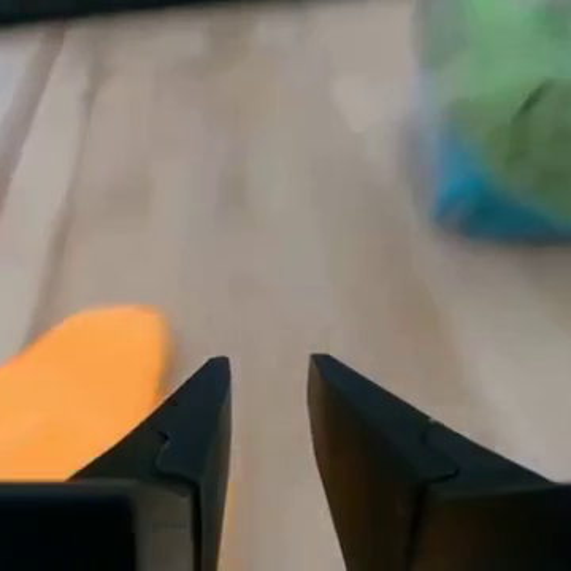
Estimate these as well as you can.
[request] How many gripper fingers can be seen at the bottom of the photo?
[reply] Two gripper fingers can be seen.
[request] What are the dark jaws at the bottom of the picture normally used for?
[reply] Gripping and picking up objects
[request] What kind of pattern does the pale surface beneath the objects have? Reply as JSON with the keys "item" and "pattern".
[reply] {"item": "pale surface", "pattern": "wood grain"}
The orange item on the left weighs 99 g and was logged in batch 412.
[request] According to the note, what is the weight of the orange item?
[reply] 99 g
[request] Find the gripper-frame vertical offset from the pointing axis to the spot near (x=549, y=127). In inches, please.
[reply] 1.7 up
